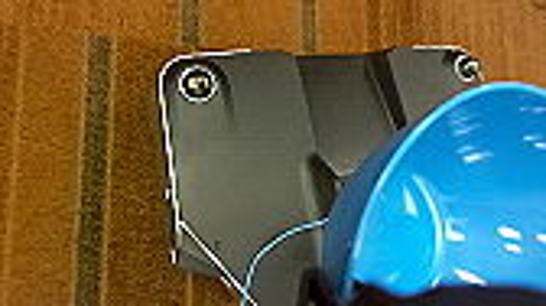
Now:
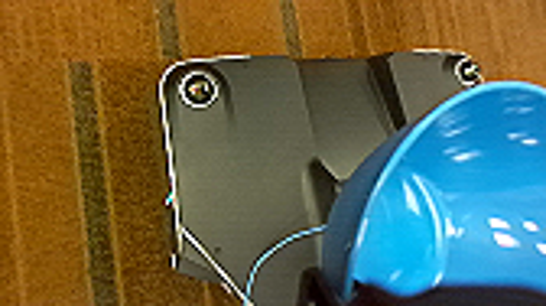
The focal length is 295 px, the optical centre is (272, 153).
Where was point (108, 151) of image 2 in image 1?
[115, 125]
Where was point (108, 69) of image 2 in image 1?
[126, 46]
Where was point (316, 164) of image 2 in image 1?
[316, 160]
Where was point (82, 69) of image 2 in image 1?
[102, 43]
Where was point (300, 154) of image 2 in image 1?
[300, 150]
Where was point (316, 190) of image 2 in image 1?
[312, 184]
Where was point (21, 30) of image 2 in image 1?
out of view
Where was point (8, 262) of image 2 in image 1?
out of view
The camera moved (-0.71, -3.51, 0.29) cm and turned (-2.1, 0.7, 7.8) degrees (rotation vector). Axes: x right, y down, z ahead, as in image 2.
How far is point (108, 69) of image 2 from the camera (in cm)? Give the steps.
Same point in image 1: (126, 46)
Lens distortion: small
Without the rotation = (126, 46) rotated by (2.1, -0.7, -7.8) degrees = (105, 54)
Shift in y = 54 - 69 = -15 px
Pixels from centre = 54 - 153 = -99 px
Depth = (focal length × move down - pixels from centre × move ahead) / shift = (295 × (-3.51) - (-99) × 0.29) / (-15) = (-1035.45 - (-28.71)) / (-15) = -1006.74 / (-15) = 67.1 cm
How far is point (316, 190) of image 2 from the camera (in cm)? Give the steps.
Same point in image 1: (312, 184)
Lens distortion: small
Without the rotation = (312, 184) rotated by (2.1, -0.7, -7.8) degrees = (311, 168)
Shift in y = 168 - 190 = -22 px
Pixels from centre = 168 - 153 = 15 px
Depth = (focal length × move down - pixels from centre × move ahead) / shift = (295 × (-3.51) - 15 × 0.29) / (-22) = (-1035.45 - 4.35) / (-22) = -1039.8 / (-22) = 47.3 cm
